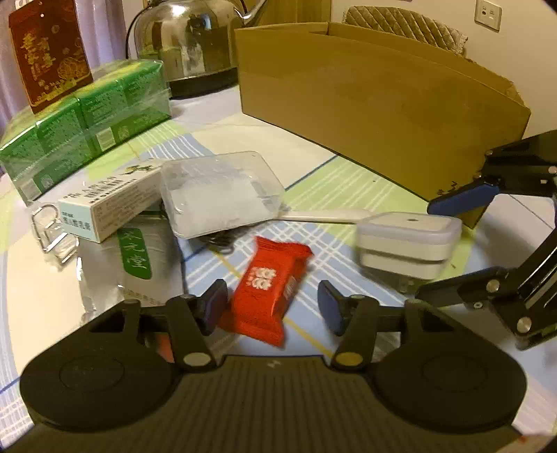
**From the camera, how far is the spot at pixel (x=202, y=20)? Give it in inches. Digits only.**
14

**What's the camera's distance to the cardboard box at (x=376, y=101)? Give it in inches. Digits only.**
8

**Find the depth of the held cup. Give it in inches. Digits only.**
no held cup visible

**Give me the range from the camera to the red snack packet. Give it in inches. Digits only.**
5

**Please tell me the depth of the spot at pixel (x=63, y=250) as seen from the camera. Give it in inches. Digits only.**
7

